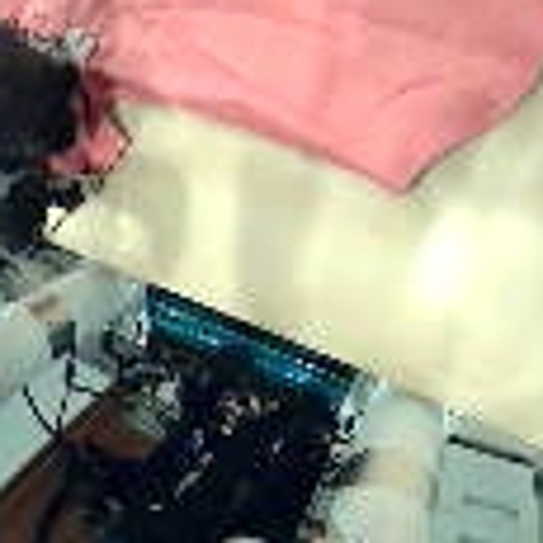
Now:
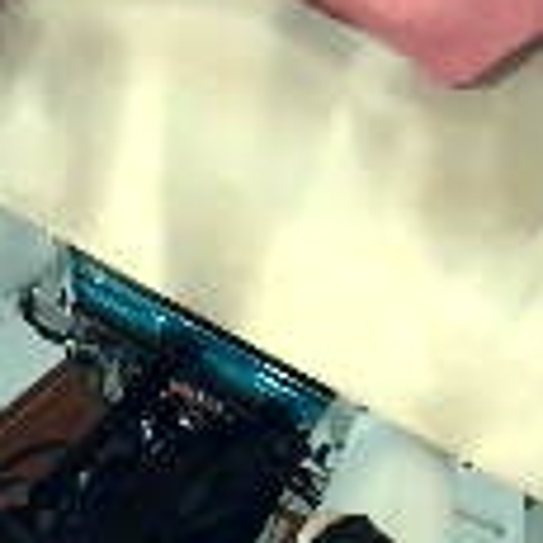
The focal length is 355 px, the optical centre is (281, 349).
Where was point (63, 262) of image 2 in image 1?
[141, 300]
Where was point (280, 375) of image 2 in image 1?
[314, 368]
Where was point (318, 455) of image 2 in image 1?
[346, 426]
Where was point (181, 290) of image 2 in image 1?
[250, 312]
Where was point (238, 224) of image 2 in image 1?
[289, 269]
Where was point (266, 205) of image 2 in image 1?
[306, 258]
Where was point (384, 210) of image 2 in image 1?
[372, 256]
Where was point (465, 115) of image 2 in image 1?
[409, 204]
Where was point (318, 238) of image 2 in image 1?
[337, 274]
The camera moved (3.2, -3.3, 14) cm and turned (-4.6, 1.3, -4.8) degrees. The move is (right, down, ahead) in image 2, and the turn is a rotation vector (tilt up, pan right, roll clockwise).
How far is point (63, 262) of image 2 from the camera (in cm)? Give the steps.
Same point in image 1: (141, 300)
Lens distortion: too large to triangulate
Estimated depth ≈ 35.1 cm
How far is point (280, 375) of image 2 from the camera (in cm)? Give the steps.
Same point in image 1: (314, 368)
Lens distortion: small
With the camera's turn undone = (314, 368) rotated by (4.6, -1.3, 4.8) degrees = (305, 342)
Disparity in y = 342 − 375 = -33 px
Pixels from centre = 342 − 349 = -7 px
Depth = (focal length × move down − pixels from centre × move ahead) / disparity = (355 × (-3.3) − (-7) × 14) / (-33) = (-1171.5 − (-98)) / (-33) = -1073.5 / (-33) = 32.5 cm
